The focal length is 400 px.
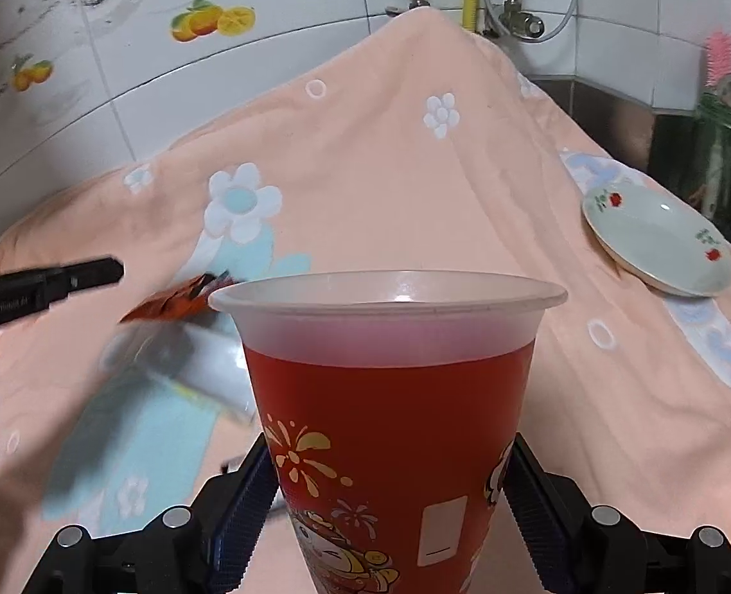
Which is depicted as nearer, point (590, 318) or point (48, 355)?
point (590, 318)

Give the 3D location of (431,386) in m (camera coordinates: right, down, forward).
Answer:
(0.012, 0.016, 0.069)

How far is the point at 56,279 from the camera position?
0.571 feet

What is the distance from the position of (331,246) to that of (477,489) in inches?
13.70

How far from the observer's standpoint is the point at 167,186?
16.93 inches

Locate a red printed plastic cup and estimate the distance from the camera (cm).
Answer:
(388, 448), 7.2 cm

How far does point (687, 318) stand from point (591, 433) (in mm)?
172

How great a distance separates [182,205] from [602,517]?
499mm

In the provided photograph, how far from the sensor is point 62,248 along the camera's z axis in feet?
1.402

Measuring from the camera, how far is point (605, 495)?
182 millimetres

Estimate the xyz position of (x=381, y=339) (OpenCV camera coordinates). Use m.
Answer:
(0.003, 0.007, 0.066)

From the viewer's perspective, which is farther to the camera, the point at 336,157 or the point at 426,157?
the point at 336,157

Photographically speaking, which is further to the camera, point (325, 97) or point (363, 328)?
point (325, 97)

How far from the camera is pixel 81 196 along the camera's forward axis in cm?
41.3

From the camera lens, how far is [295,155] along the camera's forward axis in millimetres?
436

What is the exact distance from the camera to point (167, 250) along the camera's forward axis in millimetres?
459

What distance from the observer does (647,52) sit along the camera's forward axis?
0.339 metres
